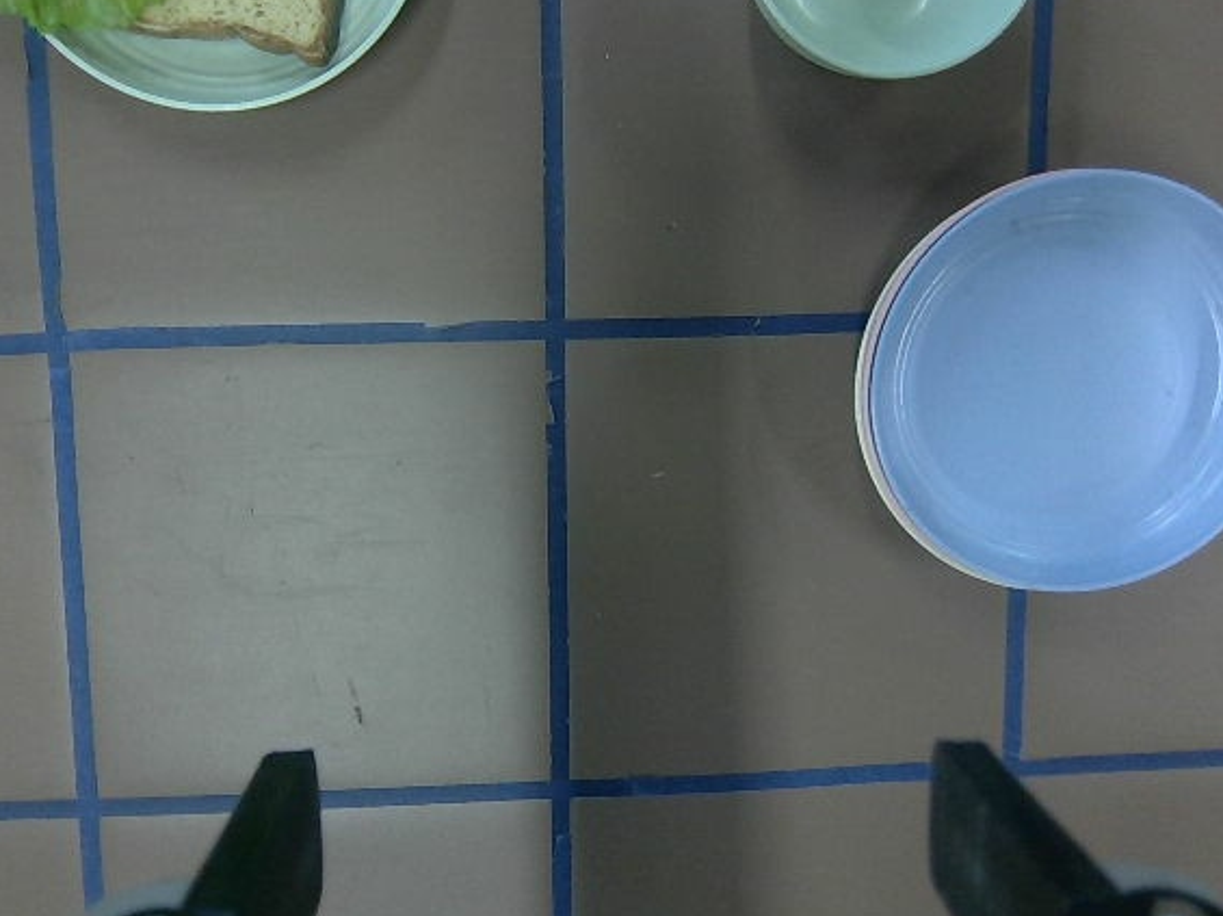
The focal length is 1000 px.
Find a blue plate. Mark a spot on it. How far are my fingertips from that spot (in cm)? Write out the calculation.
Where the fingertips would meet: pixel (618, 769), depth ≈ 16.0 cm
Blue plate: pixel (1042, 371), depth ≈ 50.5 cm
Ahead = object depth - fingertip depth = 50.5 - 16.0 = 34.5 cm
Right of the fingertips ≈ 24.0 cm
Down from the fingertips ≈ -7.6 cm
Distance = √(ahead² + right² + down²) = √(34.5² + 24.0² + (-7.6)²) = 42.7 cm
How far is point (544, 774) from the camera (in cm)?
52.4
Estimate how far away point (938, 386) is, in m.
0.502
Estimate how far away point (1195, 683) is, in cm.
53.8
